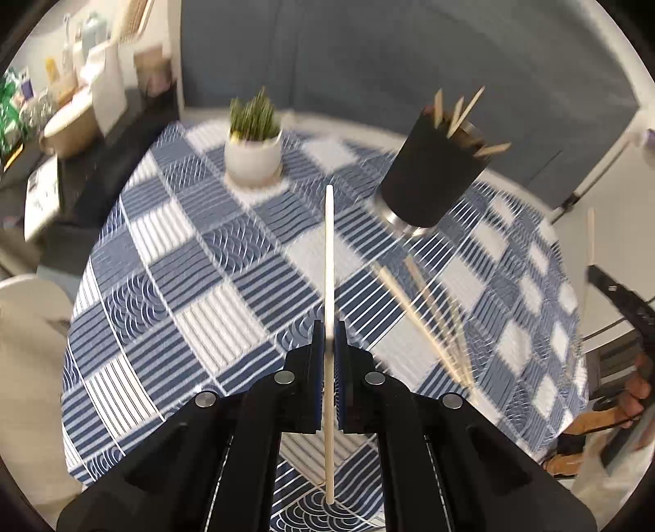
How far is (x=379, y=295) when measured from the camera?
0.964ft

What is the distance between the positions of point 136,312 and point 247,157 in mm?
220

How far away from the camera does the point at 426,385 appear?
9.90 inches

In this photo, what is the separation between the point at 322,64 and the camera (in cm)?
34.4

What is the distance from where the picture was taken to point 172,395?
0.18 m

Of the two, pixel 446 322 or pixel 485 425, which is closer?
pixel 485 425

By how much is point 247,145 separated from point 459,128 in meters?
0.28

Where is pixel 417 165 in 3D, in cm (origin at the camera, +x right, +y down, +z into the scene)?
(10.9, -12.2, 27.2)

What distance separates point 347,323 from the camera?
10.54 inches

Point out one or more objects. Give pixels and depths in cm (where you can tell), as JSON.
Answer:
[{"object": "pale chopstick", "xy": [329, 266]}, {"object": "bench", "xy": [171, 287], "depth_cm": 23.5}]

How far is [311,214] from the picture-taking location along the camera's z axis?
1.072 ft

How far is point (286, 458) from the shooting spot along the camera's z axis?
0.18m

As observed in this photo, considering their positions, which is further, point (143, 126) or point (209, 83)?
point (209, 83)

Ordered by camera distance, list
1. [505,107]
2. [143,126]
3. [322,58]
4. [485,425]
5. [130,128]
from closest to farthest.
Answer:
[485,425] < [130,128] < [143,126] < [322,58] < [505,107]

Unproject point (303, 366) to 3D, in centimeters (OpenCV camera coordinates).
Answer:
(-0.8, 3.5, 8.4)

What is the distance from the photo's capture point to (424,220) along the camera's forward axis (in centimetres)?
32.9

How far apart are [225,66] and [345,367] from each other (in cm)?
51.5

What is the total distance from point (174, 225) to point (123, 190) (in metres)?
0.13
